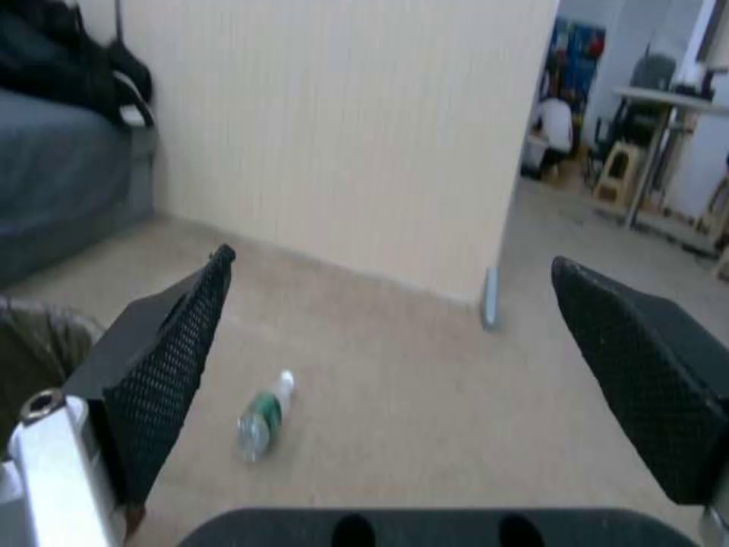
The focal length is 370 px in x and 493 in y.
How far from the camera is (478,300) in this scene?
1.249 m

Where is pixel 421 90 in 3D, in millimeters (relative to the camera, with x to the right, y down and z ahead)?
(171, -415, 1110)

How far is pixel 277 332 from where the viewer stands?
915 mm

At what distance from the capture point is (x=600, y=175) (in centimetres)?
391.6

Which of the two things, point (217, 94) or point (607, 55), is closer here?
point (217, 94)

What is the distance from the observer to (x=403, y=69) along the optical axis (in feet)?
3.613

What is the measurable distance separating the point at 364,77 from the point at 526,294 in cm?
84.8

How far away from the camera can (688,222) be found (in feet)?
11.589

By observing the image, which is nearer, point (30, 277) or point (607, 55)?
point (30, 277)

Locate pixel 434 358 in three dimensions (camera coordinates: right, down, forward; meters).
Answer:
(0.179, 0.163, 0.950)

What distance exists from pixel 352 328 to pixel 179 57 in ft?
2.809

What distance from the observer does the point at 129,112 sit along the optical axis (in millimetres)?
1074

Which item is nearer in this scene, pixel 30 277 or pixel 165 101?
pixel 30 277

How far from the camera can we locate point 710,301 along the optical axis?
178.4 centimetres

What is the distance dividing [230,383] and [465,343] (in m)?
0.629

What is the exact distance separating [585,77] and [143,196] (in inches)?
235.13

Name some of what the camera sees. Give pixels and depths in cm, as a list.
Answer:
- bottle (262,418): 61.0 cm

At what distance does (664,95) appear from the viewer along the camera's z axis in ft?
7.844
